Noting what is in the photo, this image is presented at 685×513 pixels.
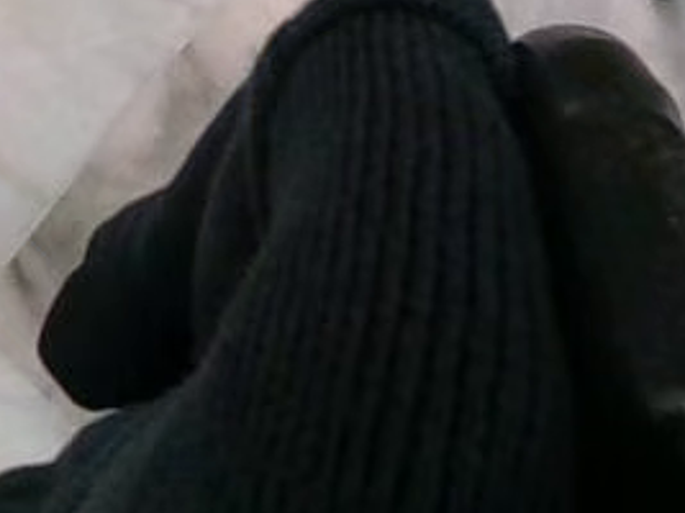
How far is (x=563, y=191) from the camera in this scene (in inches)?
2.75

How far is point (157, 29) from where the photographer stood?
2.486ft

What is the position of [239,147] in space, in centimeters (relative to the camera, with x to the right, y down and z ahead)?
(-0.8, -0.8, 7.9)

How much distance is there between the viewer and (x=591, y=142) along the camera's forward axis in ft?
0.235

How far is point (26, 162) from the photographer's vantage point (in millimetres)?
728

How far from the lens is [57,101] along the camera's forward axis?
740 millimetres

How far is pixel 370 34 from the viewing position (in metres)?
0.070

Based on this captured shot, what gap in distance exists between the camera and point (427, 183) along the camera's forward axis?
6.3cm

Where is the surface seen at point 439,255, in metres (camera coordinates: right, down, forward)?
(0.006, 0.000, 0.060)

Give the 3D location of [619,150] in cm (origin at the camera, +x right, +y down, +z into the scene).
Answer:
(1.9, -0.7, 7.0)

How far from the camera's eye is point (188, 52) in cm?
75.4

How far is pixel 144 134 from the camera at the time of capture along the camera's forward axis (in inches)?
29.03

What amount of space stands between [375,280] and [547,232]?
0.59 inches
